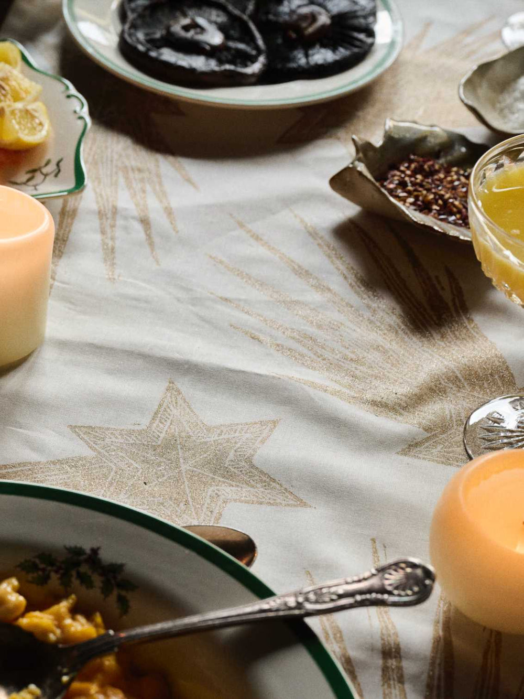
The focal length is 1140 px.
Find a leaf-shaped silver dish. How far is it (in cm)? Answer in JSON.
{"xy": [394, 153], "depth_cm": 70.7}
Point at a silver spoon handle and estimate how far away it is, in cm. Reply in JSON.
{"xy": [285, 606], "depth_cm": 44.7}
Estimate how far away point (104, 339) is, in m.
0.602
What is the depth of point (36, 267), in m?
0.554
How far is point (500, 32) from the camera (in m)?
0.916
